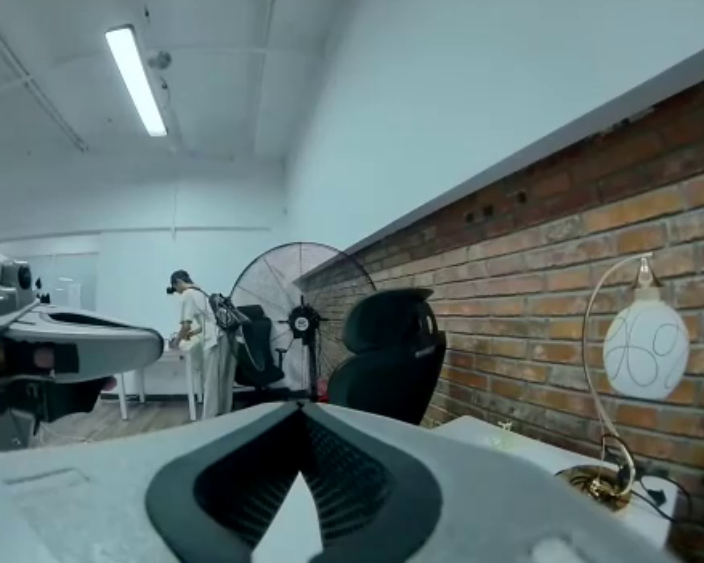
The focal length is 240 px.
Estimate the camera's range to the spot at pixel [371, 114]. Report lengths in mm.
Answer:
1042 millimetres
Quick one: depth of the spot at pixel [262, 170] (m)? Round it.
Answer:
2.91 metres
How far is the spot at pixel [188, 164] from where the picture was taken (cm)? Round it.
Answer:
255 centimetres
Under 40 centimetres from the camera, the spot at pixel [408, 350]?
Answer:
no
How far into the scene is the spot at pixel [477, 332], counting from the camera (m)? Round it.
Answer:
0.77 metres
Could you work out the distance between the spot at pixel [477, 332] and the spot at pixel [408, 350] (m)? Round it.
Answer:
0.31 metres
